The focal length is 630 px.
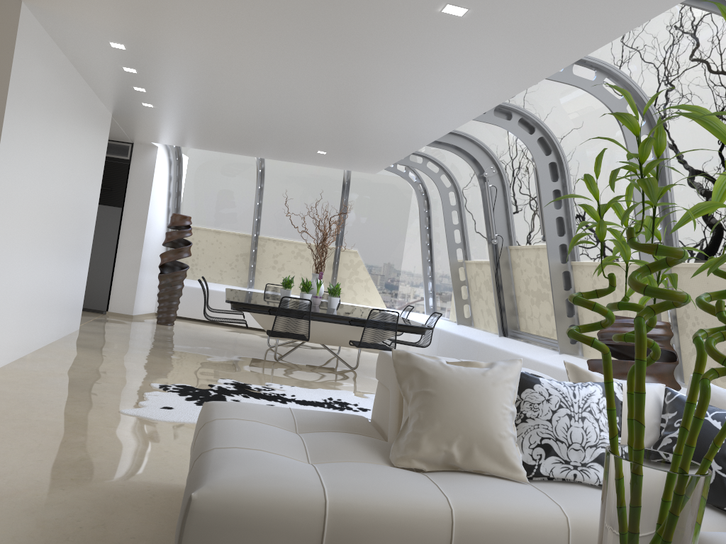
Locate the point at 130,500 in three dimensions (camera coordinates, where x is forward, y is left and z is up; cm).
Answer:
(303, 112, -110)

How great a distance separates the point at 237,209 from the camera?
38.0ft

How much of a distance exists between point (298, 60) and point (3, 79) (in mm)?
2217

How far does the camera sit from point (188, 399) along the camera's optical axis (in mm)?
5226

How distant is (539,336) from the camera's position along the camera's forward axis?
760 centimetres

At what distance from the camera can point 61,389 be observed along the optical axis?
4976 millimetres

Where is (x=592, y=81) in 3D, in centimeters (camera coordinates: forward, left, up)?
(514, -188, 156)

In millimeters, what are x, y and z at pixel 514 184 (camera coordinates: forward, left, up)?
(7978, -1921, 1111)

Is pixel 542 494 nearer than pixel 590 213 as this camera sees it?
No

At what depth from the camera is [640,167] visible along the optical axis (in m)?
1.24

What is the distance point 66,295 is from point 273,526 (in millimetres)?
6278

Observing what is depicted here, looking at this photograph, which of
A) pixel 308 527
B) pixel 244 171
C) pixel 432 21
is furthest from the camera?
pixel 244 171

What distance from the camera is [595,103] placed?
5.74 m

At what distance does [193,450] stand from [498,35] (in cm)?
311

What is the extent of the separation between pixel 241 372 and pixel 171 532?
4.19 m

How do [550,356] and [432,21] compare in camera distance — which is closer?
[432,21]

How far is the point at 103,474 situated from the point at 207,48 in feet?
11.3

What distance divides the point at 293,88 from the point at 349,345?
3.46 meters

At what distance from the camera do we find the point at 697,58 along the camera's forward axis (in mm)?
4480

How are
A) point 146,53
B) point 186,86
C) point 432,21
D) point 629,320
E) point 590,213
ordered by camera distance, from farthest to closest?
point 186,86, point 146,53, point 629,320, point 432,21, point 590,213

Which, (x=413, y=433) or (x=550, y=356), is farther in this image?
(x=550, y=356)

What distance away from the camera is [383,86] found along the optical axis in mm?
5467

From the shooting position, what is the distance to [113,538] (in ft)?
8.57
